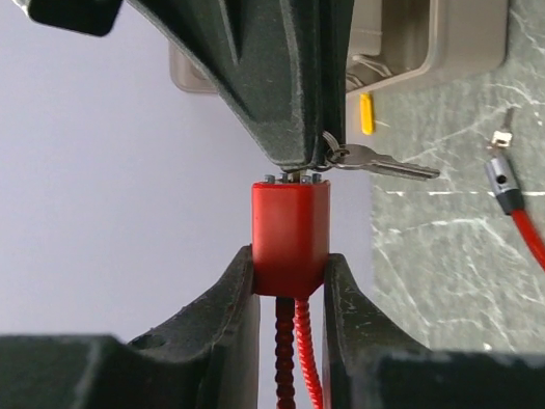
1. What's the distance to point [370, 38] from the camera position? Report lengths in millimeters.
approx. 452 millimeters
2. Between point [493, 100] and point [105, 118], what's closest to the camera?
point [493, 100]
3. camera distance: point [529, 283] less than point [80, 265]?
yes
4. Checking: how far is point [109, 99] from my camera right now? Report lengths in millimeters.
approx. 647 millimeters
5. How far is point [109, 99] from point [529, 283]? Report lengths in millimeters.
approx. 580 millimeters
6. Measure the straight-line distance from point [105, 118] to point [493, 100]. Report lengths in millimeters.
approx. 505 millimeters
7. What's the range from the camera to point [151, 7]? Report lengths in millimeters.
approx. 140 millimeters
